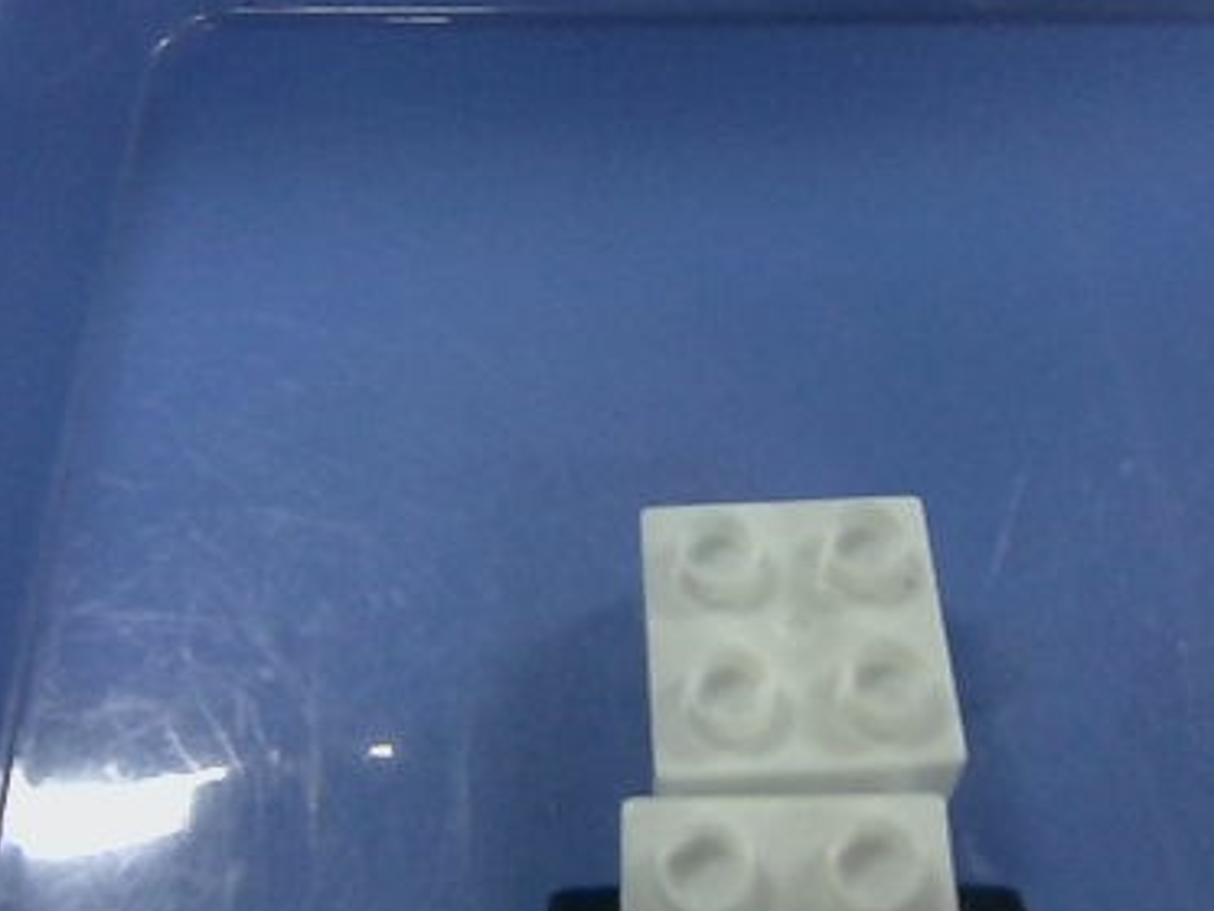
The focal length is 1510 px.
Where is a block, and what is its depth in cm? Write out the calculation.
Position in the image: (791, 615)
Edges: (647, 658), (943, 644)
Apparent span = sqrt((943 - 647)**2 + (658 - 644)**2) = 296 px
Real span ~ 3.2 cm
Distance from the camera = focal length * real span / apparent span = 1510 * 3.2 / 296 = 16.3 cm
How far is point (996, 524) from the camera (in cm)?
19.3
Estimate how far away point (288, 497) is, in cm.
19.2
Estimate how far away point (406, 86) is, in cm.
23.5
